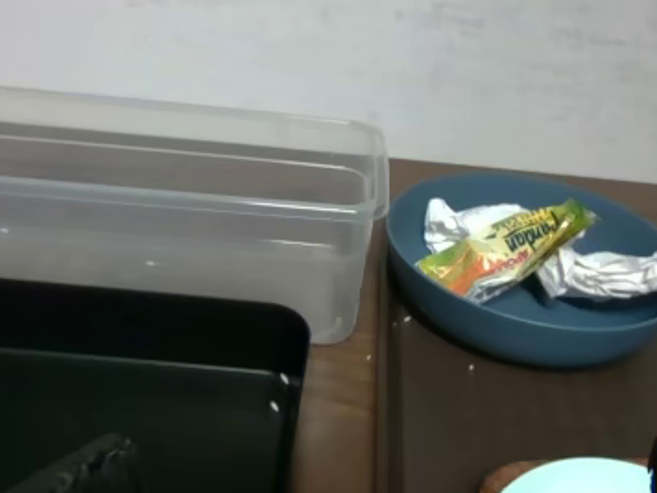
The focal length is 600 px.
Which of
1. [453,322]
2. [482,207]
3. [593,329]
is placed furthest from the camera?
[482,207]

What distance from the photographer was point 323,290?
13.45 inches

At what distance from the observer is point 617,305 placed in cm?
39.5

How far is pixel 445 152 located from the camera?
0.617 metres

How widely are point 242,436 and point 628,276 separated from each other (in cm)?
26.2

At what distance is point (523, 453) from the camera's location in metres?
0.297

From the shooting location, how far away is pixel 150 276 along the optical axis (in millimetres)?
348

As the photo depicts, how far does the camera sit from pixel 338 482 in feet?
0.928

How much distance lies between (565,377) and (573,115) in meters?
0.337

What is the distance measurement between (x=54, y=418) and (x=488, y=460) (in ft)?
0.706

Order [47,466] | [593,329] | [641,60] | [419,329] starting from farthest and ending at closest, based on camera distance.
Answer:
[641,60]
[419,329]
[593,329]
[47,466]

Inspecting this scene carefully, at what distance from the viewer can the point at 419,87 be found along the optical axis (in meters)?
0.583

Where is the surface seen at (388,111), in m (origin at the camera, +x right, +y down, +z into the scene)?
(0.062, -0.134, 0.599)

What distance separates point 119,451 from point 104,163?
39.1 centimetres

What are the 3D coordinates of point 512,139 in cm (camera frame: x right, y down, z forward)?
(19.1, -11.0, 60.4)

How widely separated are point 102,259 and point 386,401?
174 mm

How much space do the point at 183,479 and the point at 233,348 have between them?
0.077m

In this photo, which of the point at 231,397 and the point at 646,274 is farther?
the point at 646,274

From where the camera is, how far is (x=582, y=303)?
0.402 metres

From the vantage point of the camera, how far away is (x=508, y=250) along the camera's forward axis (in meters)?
0.393

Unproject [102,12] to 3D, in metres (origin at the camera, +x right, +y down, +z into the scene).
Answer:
(-0.203, -0.213, 0.568)

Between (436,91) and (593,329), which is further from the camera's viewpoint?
(436,91)

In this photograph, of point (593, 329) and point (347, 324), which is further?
point (347, 324)
